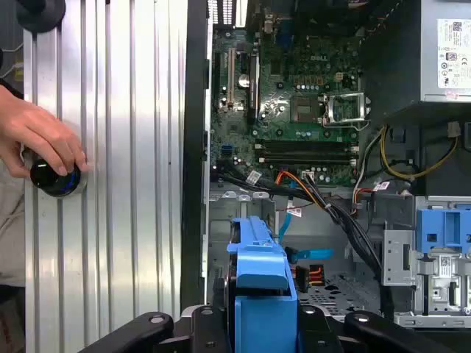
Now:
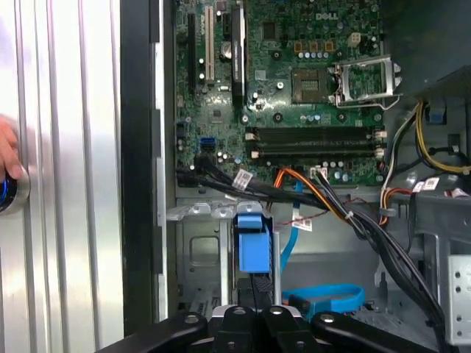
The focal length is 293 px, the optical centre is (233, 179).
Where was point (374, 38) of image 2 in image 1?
[353, 77]
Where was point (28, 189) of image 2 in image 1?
[86, 179]
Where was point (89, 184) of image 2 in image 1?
[133, 177]
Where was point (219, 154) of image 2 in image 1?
[235, 158]
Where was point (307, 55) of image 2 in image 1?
[303, 87]
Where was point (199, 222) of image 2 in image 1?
[216, 208]
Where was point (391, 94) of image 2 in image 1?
[363, 119]
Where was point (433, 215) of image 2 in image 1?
[384, 207]
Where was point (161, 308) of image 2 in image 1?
[203, 256]
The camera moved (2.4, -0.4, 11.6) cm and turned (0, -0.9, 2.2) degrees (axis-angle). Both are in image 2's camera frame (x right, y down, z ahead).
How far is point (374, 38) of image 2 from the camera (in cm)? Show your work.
In image 1: (353, 77)
Lens distortion: small
Corrected for the turn = (353, 77) rotated by (0, 0.9, -2.2) degrees = (354, 72)
Parallax in y = 72 − 38 = 34 px
Pixels from centre = 72 − 179 = -107 px
Depth = (focal length × move down − pixels from centre × move ahead) / parallax = (293 × (-0.4) − (-107) × 11.6) / 34 = (-117.2 − (-1241.2)) / 34 = 1124 / 34 = 33.1 cm
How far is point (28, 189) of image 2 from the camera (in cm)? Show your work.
In image 1: (86, 179)
Lens distortion: small
Corrected for the turn = (86, 179) rotated by (0, 0.9, -2.2) degrees = (92, 185)
Parallax in x = 92 − 28 = 64 px
Pixels from centre = 92 − 233 = -141 px
Depth = (focal length × move right − pixels from centre × move ahead) / parallax = (293 × 2.4 − (-141) × 11.6) / 64 = (703.2 − (-1635.6)) / 64 = 2338.8 / 64 = 36.5 cm
